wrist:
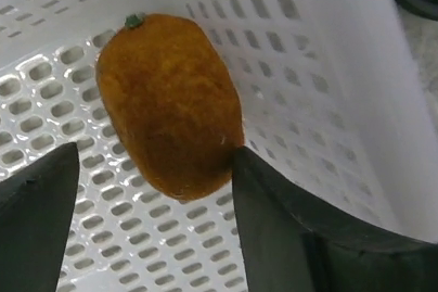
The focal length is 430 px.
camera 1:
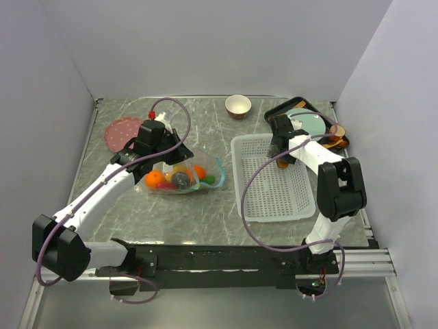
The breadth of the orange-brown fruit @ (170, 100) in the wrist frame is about 4.3 centimetres.
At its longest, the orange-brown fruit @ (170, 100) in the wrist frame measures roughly 6.3 centimetres.
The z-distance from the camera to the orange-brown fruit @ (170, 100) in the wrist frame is 13.4 centimetres.
